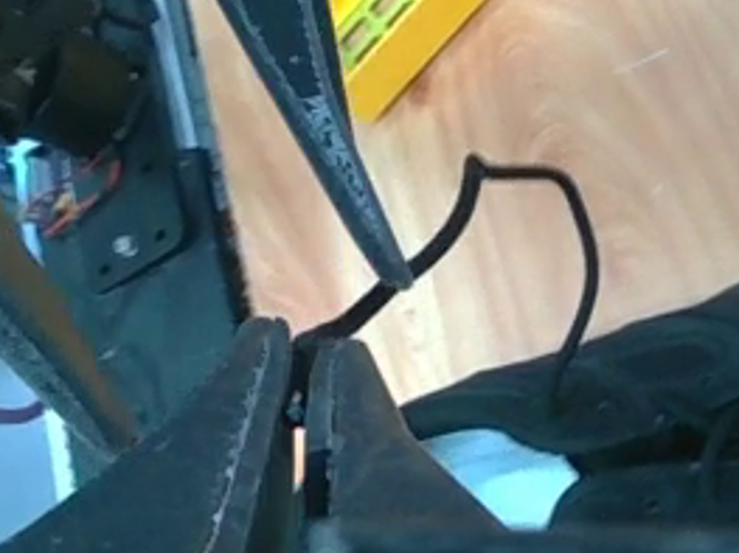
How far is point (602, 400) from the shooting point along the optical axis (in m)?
0.358

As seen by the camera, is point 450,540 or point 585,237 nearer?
point 450,540

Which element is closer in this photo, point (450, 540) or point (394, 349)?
point (450, 540)

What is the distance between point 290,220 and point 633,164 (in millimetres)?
171

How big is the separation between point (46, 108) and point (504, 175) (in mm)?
236

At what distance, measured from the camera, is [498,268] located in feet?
1.637

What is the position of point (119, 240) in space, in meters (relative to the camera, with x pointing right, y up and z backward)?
(-0.129, 0.020, -0.621)

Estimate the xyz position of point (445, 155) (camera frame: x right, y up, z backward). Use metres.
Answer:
(0.033, 0.053, -0.525)

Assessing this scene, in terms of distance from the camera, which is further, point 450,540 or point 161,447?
point 161,447

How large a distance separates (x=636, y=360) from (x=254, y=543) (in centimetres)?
29.4

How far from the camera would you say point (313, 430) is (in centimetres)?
11.2

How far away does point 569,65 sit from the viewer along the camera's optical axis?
49.8 cm

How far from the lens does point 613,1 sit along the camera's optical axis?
49.1 cm

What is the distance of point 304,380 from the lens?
0.126m

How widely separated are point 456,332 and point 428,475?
0.410 meters

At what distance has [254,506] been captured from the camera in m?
0.094

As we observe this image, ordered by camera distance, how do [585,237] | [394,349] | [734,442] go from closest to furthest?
1. [734,442]
2. [585,237]
3. [394,349]

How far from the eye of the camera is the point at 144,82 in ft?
2.074

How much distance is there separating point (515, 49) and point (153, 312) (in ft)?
0.740

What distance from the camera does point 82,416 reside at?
8.09 inches

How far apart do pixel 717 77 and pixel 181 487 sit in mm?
404

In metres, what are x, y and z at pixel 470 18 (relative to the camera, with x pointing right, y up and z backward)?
(0.045, 0.115, -0.531)

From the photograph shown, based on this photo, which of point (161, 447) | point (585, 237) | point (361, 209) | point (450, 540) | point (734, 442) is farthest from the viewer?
point (585, 237)
